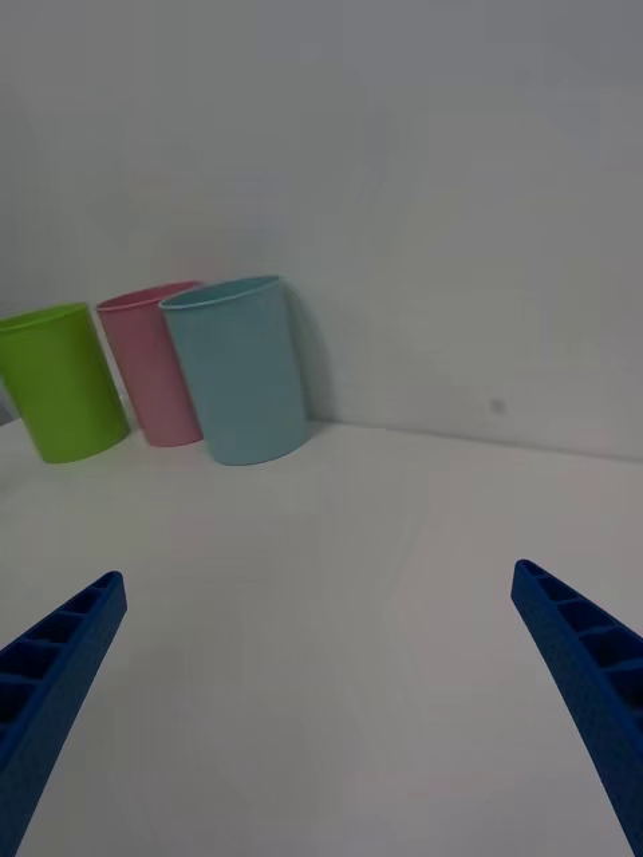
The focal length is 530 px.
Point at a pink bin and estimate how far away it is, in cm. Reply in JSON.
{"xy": [152, 362], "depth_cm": 69.6}
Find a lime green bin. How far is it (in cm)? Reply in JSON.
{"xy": [62, 383], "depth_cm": 76.1}
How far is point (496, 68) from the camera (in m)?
0.44
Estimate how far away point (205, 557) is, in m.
0.51
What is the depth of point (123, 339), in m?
0.69
